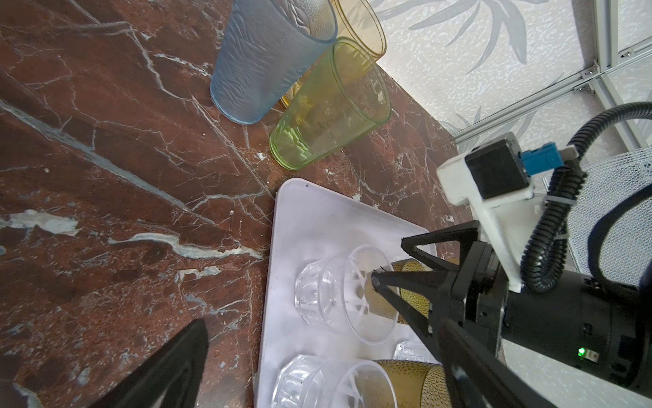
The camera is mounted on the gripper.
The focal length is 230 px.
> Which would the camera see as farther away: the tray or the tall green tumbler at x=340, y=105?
tray
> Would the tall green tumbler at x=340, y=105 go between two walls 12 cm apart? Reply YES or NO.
YES
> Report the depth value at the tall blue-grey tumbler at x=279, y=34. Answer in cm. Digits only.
17.5
